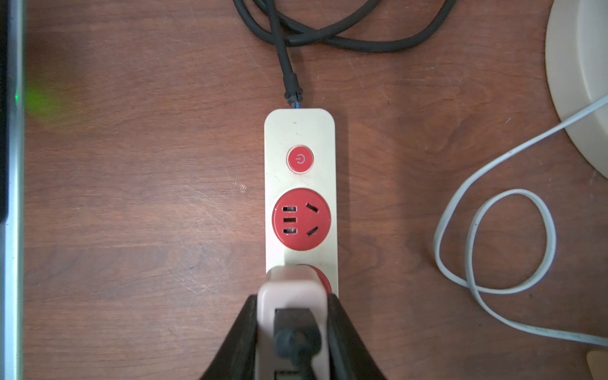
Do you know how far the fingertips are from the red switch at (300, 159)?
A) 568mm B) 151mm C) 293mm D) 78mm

D)

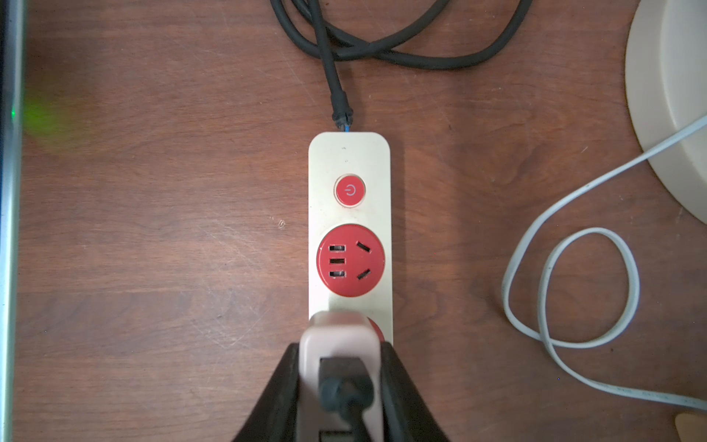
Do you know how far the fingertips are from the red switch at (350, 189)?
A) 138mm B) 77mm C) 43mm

B)

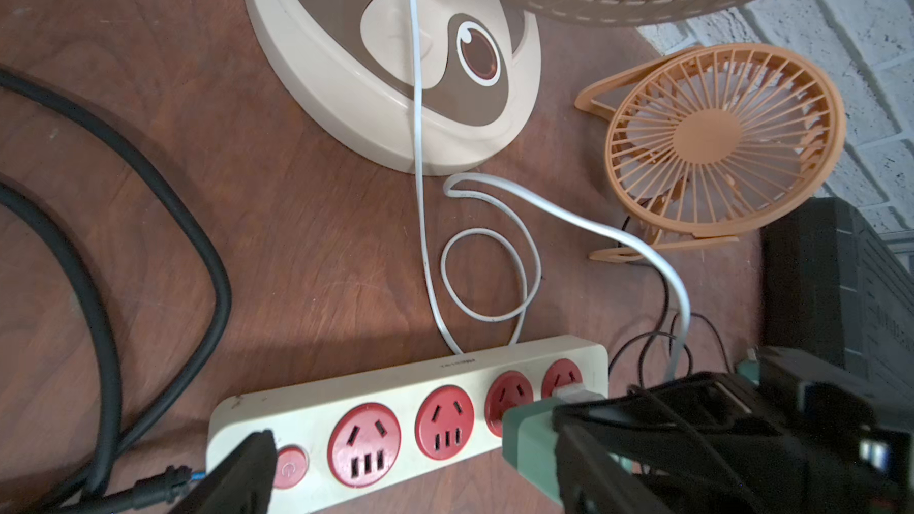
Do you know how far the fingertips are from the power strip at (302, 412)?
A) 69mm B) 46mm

A)

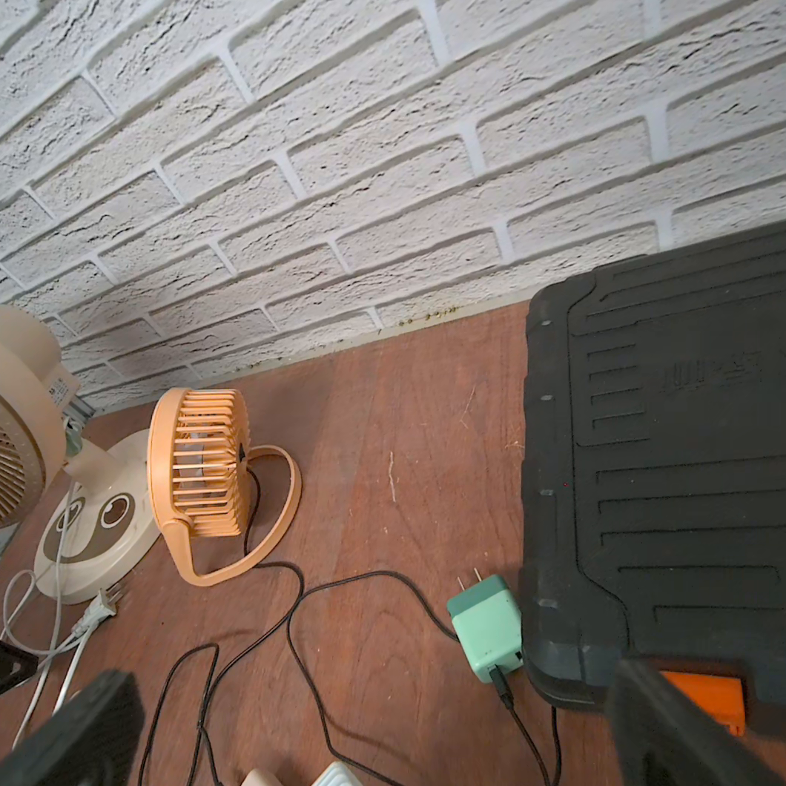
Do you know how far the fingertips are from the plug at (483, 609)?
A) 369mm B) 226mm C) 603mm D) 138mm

B)

